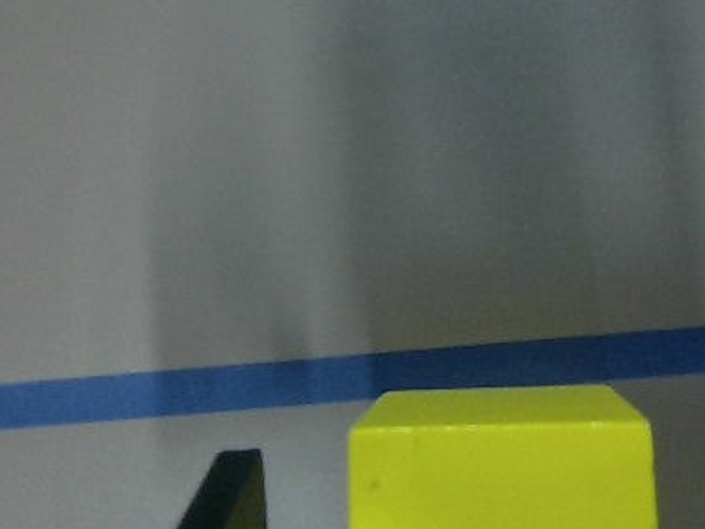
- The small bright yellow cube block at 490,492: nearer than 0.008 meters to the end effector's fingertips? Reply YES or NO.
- NO
